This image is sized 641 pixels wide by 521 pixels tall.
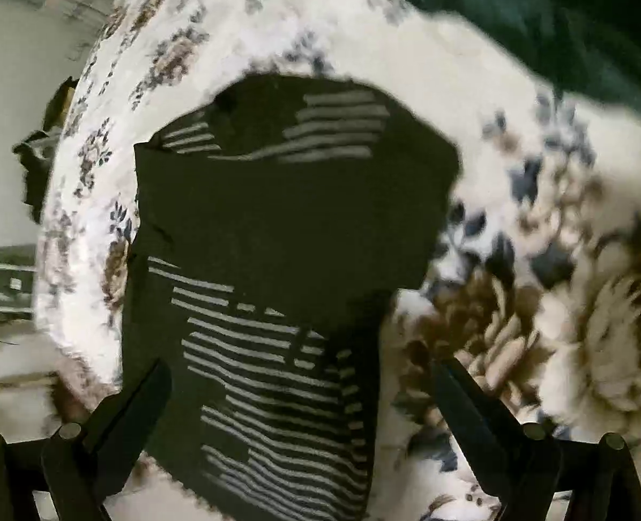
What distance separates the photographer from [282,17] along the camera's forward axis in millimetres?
407

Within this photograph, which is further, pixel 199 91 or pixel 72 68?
pixel 72 68

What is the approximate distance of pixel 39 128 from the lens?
1.34 meters

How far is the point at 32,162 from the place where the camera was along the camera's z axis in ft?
4.11

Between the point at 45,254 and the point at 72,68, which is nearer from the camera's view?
the point at 45,254

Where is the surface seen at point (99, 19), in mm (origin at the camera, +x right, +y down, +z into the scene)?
(-1205, -1371, 1138)

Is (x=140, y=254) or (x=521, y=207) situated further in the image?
(x=140, y=254)

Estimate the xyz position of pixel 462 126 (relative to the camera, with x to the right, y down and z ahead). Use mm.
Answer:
(128, -119, 256)

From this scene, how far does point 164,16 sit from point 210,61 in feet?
1.17

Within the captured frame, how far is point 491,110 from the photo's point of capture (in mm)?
237

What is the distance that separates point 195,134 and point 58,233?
63.0cm

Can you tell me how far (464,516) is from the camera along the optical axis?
0.731 ft

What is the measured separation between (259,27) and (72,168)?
0.69 metres

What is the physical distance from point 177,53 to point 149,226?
377mm

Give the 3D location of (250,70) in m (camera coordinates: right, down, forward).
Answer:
(-0.102, -0.287, 0.427)

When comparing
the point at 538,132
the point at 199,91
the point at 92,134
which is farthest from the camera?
the point at 92,134

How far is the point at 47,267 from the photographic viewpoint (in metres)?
0.76

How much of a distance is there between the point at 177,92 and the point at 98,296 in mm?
447

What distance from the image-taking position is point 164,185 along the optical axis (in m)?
0.47

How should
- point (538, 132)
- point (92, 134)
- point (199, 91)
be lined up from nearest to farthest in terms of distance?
point (538, 132) → point (199, 91) → point (92, 134)

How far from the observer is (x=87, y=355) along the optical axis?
600mm

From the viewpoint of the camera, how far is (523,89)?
21.9 centimetres

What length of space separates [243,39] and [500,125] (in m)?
0.43
